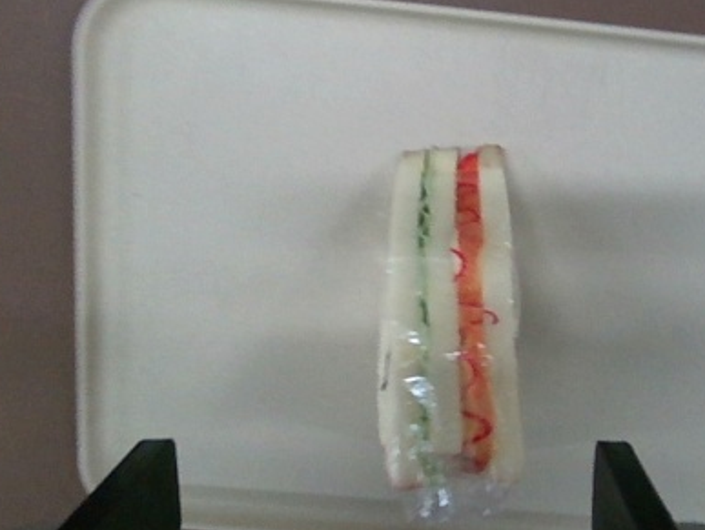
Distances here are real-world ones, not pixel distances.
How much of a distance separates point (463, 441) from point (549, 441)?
0.126 meters

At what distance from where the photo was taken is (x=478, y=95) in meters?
0.314

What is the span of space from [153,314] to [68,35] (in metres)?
0.134

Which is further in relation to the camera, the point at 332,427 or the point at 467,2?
the point at 332,427

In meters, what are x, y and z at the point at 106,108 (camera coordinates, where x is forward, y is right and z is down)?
(0.333, -0.110, -0.072)

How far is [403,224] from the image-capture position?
0.294m

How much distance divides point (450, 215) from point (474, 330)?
52 millimetres

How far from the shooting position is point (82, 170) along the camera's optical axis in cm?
34.4

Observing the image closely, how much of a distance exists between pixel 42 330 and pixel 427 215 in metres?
0.204

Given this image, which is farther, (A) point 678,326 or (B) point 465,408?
(A) point 678,326

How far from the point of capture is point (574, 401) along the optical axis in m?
0.350

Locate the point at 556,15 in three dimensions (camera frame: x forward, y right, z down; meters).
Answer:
(0.301, 0.091, -0.112)

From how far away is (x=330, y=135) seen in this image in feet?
1.071

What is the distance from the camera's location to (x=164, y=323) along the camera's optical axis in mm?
360

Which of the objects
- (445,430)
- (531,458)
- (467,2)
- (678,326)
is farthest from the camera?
(531,458)

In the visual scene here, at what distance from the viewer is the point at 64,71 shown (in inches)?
13.11

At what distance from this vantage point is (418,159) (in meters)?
0.324

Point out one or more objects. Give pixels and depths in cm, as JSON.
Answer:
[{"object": "sandwich", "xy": [450, 336], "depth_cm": 26.5}, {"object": "tray", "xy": [221, 254], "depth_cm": 34.8}]
